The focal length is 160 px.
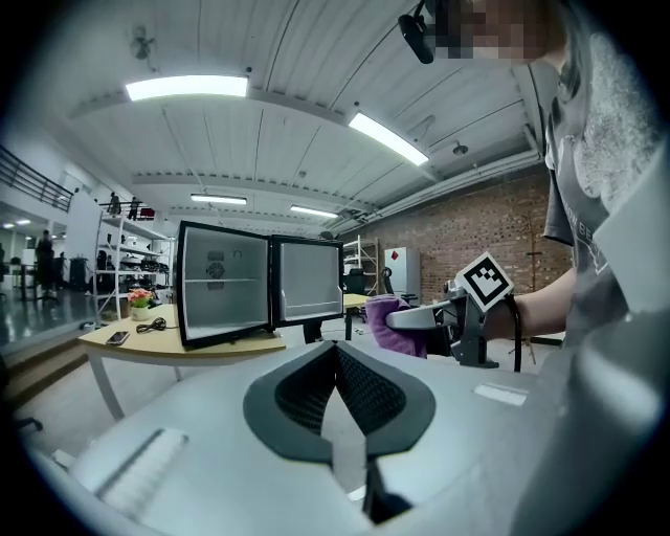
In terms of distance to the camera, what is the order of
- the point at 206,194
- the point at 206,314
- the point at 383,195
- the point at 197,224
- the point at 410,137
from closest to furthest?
the point at 197,224 → the point at 206,314 → the point at 410,137 → the point at 206,194 → the point at 383,195

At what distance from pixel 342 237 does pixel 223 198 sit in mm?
3620

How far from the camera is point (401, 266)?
9.195 ft

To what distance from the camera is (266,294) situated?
732 mm

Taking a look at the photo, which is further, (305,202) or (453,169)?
(305,202)

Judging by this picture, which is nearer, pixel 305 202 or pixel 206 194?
pixel 206 194

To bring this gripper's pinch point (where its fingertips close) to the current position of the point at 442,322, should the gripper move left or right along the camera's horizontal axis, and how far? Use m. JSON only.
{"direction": "right", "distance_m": 0.144}

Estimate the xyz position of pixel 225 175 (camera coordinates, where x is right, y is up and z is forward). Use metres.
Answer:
(-2.034, 1.687, 2.378)

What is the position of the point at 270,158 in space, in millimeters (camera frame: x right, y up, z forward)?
(-1015, 1703, 2139)

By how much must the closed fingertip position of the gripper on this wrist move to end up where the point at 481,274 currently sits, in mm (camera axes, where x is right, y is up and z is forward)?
(190, 41, 58)

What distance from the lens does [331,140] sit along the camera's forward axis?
1.856 metres

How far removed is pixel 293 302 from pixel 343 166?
257.6cm

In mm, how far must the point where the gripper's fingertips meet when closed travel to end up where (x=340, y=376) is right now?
27

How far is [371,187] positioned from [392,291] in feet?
7.190

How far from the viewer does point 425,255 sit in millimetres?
2953

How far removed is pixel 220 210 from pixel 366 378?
200.22 inches

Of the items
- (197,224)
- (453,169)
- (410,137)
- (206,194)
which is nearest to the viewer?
(197,224)

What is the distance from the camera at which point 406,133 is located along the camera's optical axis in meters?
1.598

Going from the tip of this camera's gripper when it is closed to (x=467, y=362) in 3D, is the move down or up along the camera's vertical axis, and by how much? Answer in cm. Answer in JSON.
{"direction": "down", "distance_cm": 8.4}

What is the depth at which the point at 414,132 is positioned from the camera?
156.3 centimetres

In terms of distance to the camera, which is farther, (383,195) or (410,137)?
(383,195)

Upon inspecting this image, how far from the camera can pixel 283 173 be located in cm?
258.2

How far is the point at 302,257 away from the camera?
799 millimetres

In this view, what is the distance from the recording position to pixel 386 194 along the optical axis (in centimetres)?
340.0

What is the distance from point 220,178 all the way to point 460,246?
180.00 inches

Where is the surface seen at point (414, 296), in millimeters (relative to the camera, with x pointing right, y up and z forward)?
(1391, -552, 2569)

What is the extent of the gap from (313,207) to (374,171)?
1.795m
